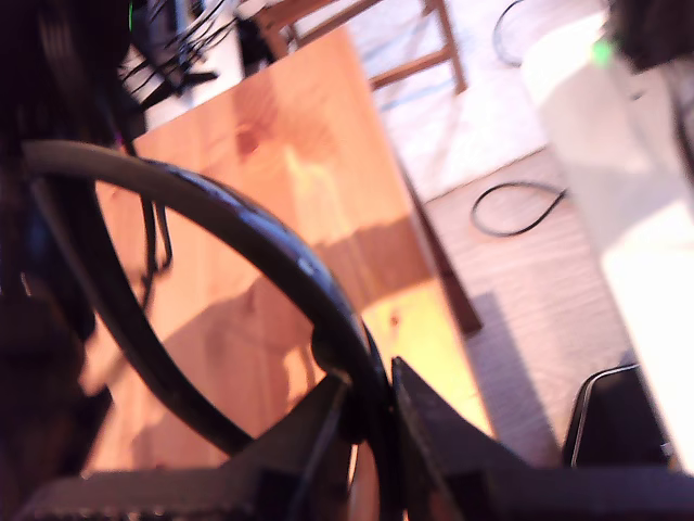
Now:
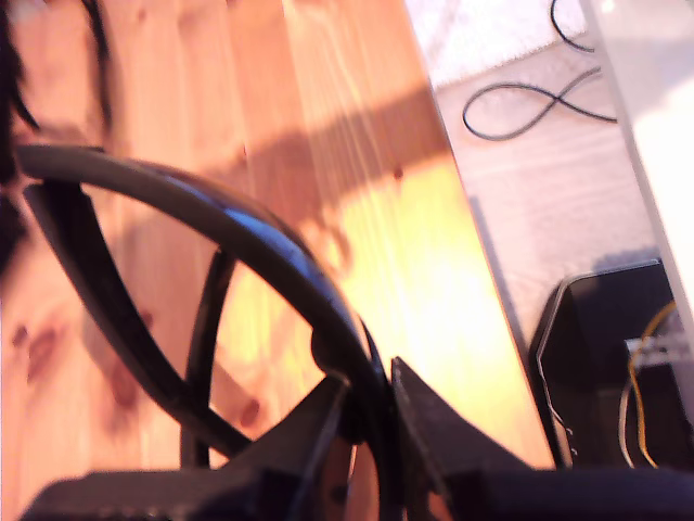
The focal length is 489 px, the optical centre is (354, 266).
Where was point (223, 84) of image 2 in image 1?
hidden
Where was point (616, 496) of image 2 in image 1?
on the gripper
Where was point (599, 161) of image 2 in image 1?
hidden
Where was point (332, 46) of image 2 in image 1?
[331, 198]
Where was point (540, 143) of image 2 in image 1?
[550, 238]
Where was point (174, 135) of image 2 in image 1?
[190, 282]
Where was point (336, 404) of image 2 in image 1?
on the gripper
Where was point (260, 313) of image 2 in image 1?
hidden
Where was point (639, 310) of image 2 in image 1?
hidden
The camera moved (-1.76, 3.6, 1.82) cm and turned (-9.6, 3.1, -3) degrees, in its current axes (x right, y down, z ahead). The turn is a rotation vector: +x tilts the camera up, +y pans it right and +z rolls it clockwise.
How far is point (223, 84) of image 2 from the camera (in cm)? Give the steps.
Same point in image 1: hidden, so can't triangulate
Depth ≈ 35.1 cm
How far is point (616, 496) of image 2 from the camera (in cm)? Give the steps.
Same point in image 1: it moves with the camera, so can't triangulate
Depth ≈ 5.3 cm
